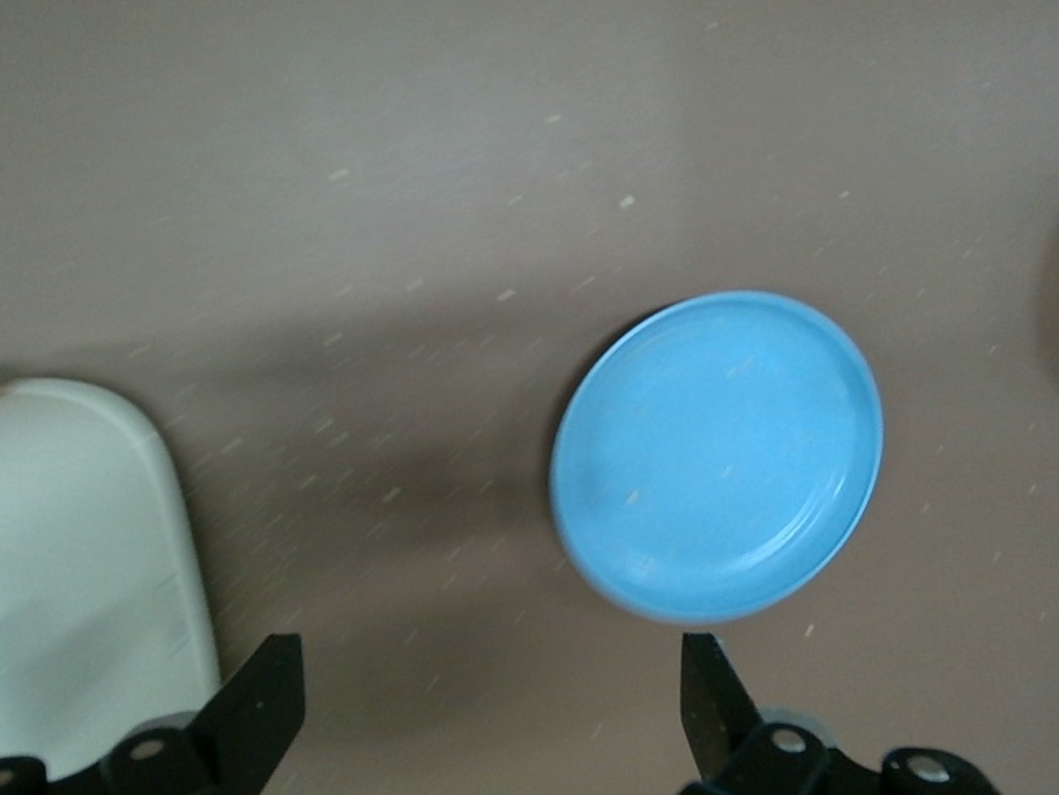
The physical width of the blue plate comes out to 20.2 cm.
